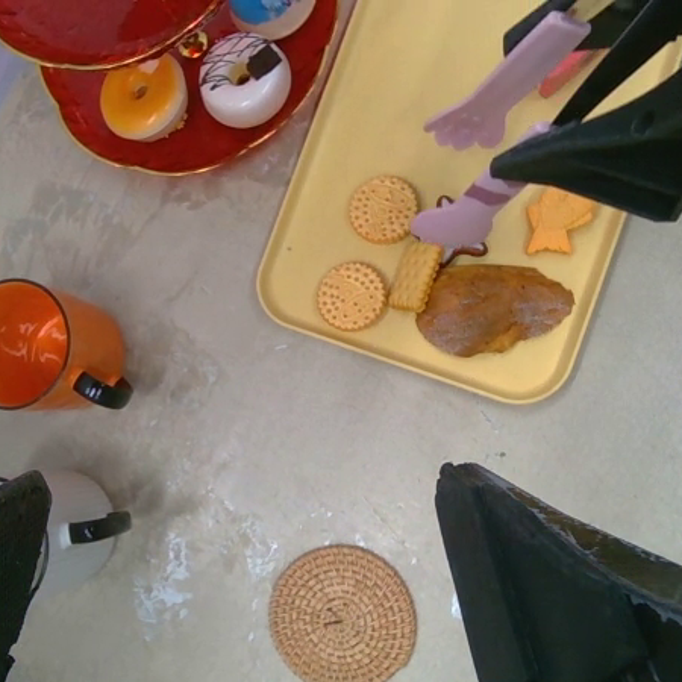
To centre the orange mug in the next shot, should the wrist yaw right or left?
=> left
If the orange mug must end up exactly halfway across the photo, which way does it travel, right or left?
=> right
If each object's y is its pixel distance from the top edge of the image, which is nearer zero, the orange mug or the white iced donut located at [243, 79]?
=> the white iced donut
